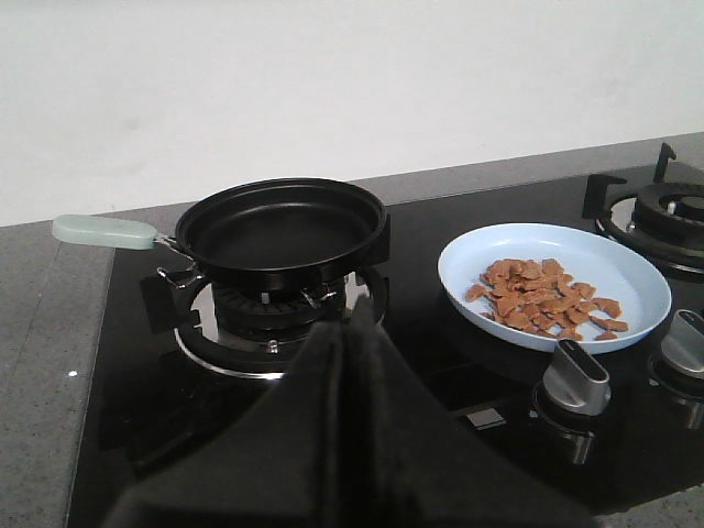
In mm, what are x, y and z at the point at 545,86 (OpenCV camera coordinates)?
(265, -211, 748)

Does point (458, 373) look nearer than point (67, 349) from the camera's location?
Yes

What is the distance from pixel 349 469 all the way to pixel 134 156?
62.3 centimetres

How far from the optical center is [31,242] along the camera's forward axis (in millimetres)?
597

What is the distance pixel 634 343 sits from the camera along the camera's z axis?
399 mm

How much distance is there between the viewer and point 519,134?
77.6 centimetres

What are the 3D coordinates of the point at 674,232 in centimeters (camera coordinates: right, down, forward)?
(31.2, -0.7, 52.7)

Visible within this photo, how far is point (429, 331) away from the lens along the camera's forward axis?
1.434ft

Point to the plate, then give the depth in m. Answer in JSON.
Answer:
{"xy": [627, 276], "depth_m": 0.478}

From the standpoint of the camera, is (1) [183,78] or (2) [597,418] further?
(1) [183,78]

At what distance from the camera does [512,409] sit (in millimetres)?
362

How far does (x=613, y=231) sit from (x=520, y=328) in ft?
0.69

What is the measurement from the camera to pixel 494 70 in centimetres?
71.6

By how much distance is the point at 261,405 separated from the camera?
0.271 feet

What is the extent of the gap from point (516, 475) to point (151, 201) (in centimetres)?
66.9

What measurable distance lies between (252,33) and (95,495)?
0.48 meters

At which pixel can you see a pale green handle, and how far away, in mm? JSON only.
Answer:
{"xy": [105, 230], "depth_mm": 366}

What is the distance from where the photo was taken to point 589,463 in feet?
1.06
